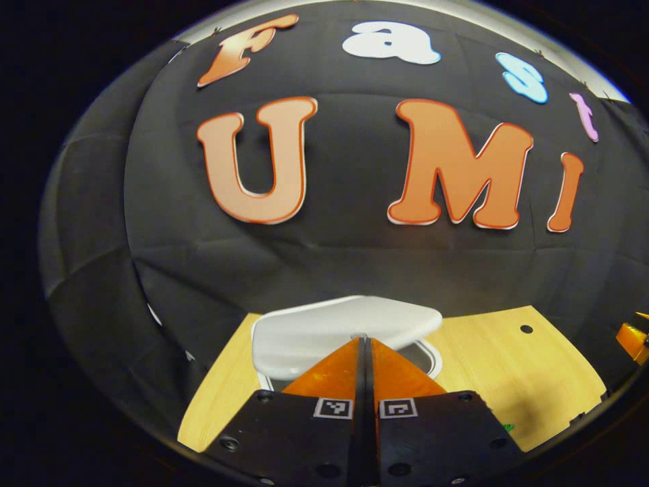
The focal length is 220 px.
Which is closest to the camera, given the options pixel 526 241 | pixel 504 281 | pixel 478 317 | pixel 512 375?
pixel 512 375

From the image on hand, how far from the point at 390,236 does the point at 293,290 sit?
343mm

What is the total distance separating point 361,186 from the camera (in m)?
0.434

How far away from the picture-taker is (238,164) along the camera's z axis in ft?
1.468

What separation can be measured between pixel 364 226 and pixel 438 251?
0.686 ft

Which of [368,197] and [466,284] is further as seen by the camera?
[466,284]

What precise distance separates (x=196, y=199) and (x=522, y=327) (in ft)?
3.864

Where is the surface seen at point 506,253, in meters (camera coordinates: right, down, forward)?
(0.531, 0.028, 0.471)

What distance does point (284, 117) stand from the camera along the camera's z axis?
1.234 ft

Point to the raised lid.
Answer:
(340, 327)

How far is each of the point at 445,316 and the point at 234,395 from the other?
73.1cm

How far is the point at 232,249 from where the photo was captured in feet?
1.867

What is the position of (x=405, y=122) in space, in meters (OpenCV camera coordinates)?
(0.155, -0.289, 0.361)

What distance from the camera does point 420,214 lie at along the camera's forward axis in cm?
44.1

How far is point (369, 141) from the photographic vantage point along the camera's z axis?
1.282 feet

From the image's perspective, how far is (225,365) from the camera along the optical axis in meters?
0.508

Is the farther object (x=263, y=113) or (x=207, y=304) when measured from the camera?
(x=207, y=304)

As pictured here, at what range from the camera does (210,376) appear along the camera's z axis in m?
0.449
